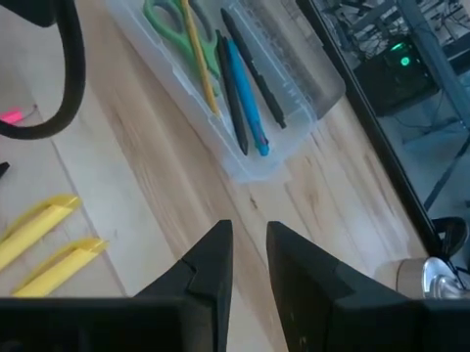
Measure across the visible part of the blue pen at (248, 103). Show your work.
True span ≈ 13.2 cm
Edge pixels: (229, 40), (265, 156)
Span in pixels = √((265 - 229)² + (156 - 40)²) = 121 px
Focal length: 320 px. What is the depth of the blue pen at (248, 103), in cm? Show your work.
Depth = focal length · true span / span in pixels = 320 · 13.2 / 121 = 34.9 cm
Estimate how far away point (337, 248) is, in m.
0.36
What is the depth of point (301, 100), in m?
0.35
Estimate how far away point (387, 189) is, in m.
0.49
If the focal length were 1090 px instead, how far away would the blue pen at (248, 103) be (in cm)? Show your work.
Depth = focal length · true span / span in pixels = 1090 · 13.2 / 121 = 118.9 cm
